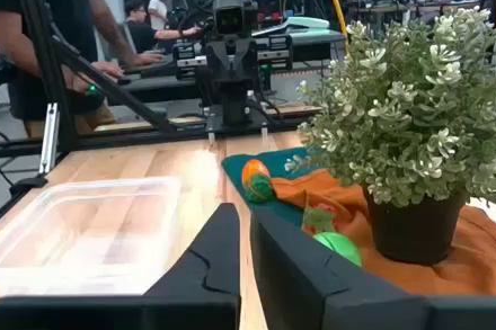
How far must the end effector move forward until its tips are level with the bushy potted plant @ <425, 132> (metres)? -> Approx. 0.155 metres.
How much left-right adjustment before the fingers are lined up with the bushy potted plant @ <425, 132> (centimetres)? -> Right: 15.0 centimetres.
